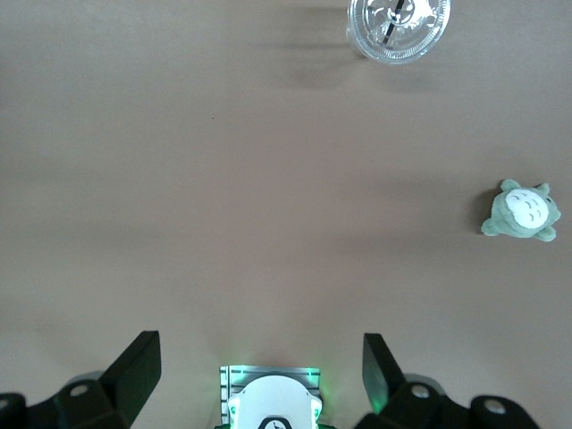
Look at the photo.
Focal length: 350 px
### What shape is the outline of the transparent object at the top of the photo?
Its outline is round, though the top is cut off by the photo's edge.

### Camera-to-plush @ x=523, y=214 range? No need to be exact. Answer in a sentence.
The camera is 51 cm from the plush @ x=523, y=214.

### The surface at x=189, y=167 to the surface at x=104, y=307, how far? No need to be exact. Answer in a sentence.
I'd say 31 cm.

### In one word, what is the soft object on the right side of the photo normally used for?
Playing

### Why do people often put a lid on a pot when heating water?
A lid traps heat, so the water boils sooner.

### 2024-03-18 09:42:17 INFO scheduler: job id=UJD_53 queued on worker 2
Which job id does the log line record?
The job id is UJD_53.

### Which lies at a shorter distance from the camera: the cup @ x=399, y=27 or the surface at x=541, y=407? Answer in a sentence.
The cup @ x=399, y=27 is in front.

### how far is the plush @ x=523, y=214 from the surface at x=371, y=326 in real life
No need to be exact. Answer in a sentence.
They're about 32 cm apart.

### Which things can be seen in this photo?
A small plush toy, a clear round container and parts of a robot gripper are in view on a plain surface.

